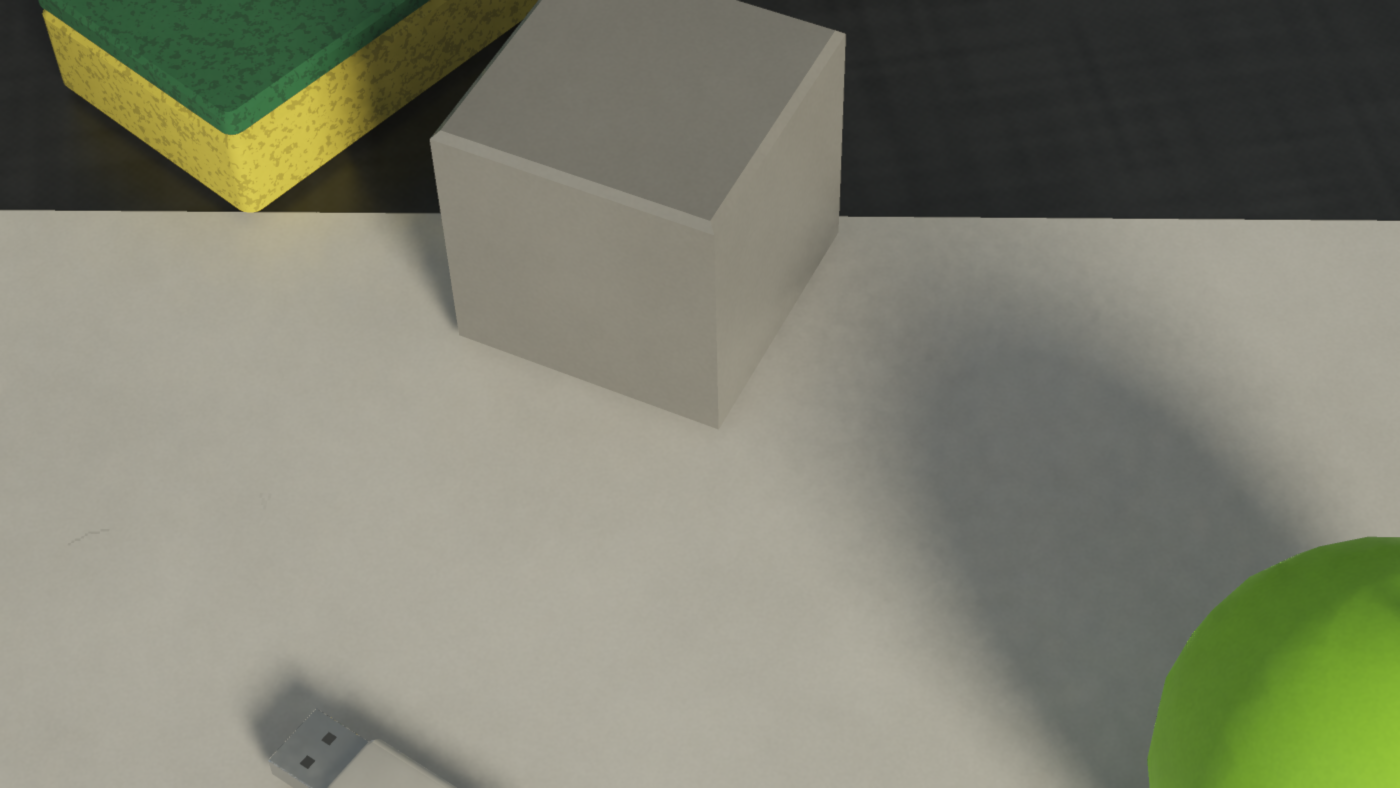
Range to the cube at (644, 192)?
39.3 centimetres
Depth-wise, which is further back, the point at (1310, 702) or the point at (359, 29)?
the point at (359, 29)
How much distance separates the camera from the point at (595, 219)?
40.0 centimetres
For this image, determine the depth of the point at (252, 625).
40.4 centimetres
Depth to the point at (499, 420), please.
43.2 centimetres
